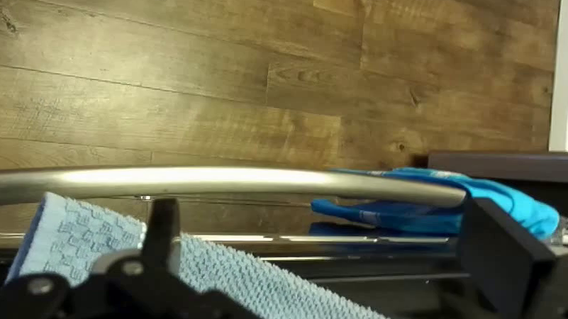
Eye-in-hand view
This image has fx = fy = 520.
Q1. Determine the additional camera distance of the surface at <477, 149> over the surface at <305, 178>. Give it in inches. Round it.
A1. 60

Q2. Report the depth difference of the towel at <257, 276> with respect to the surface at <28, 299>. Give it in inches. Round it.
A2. 9

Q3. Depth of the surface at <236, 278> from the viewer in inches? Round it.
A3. 13

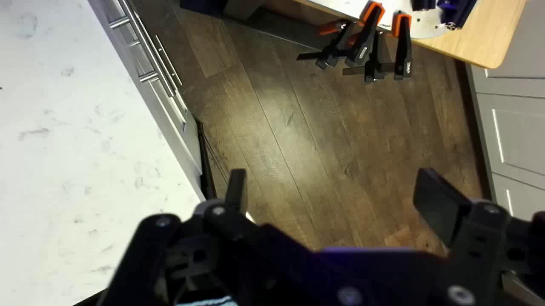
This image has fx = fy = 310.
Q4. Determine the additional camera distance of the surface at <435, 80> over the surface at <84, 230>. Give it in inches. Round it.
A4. 43

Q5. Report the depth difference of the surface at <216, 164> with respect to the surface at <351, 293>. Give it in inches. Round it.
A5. 47

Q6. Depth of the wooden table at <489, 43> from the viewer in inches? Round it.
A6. 25

